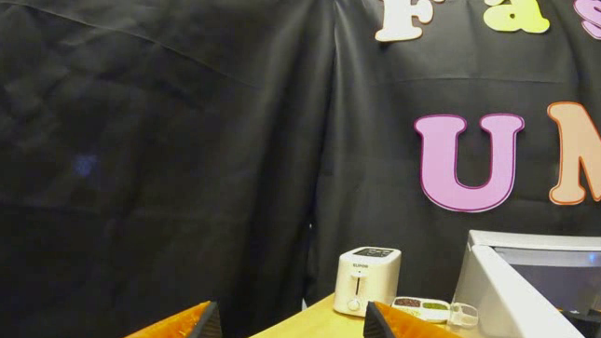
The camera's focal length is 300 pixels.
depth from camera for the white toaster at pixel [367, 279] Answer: 22.7 in.
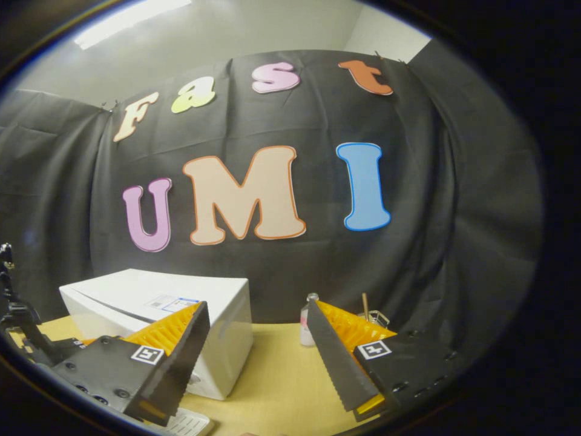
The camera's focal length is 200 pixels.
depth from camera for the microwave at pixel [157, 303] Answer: 10.1 in.
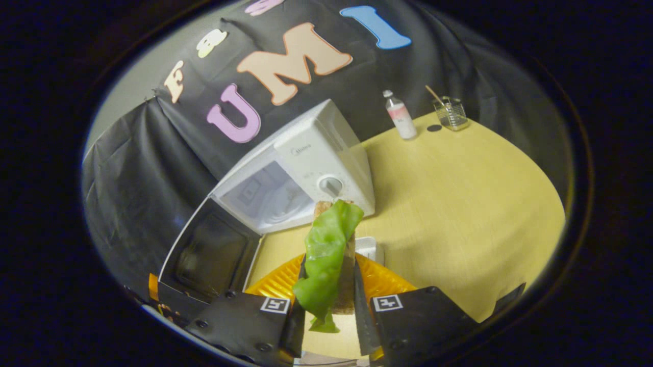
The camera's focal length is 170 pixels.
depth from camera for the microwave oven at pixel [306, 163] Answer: 10.0 in.
